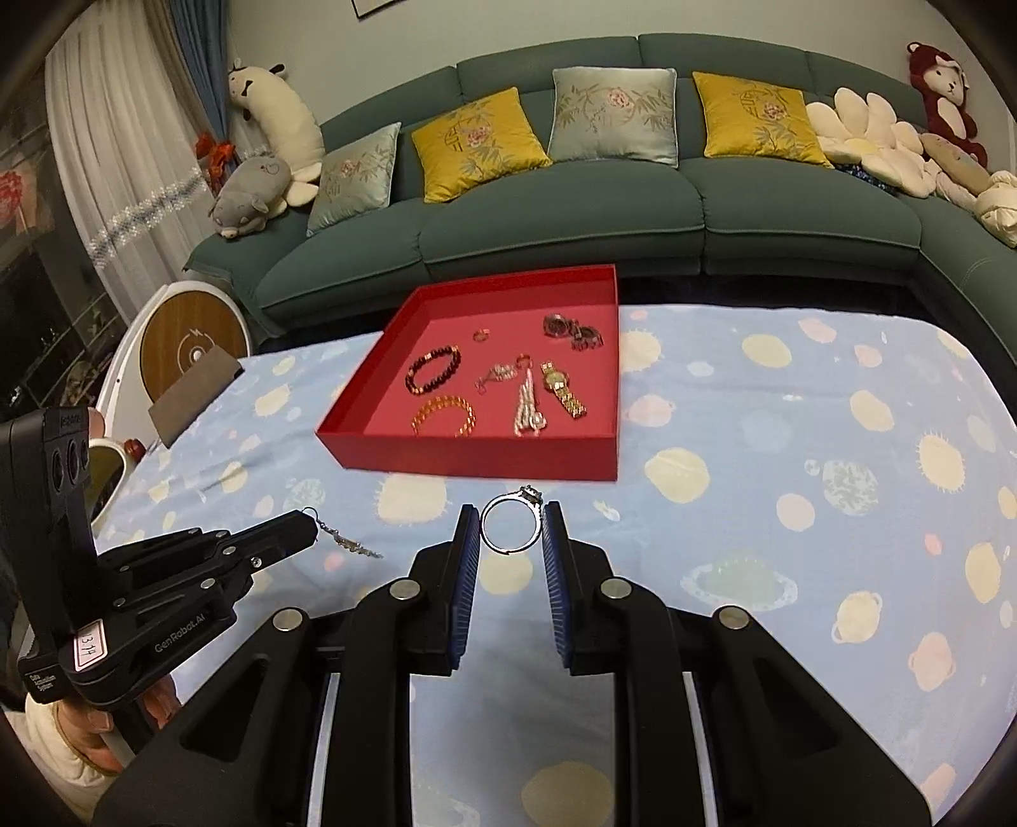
- Wider than 16 inches? I mean the red box. True or false?
- False.
- Which is farther from the spot the photo was taken from, the brown card or the red box? Answer in a sentence.
- The brown card lies farther out.
- What's the depth of the gold watch in this frame (inches)? Tell me briefly.
- Roughly 13.3 inches.
- Could you tell me how far apart the brown card located at (217, 369) and the gold watch located at (556, 380) really are (inches)? Tell me briefly.
- Straight line: 24.8 inches.
